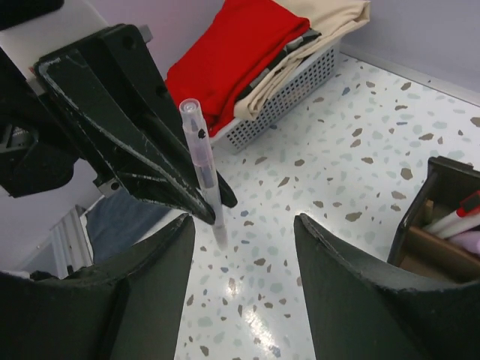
Determine whether the pen at column 196, row 130 is within 2 cm of the end-effector fingertips. Answer yes or no.
No.
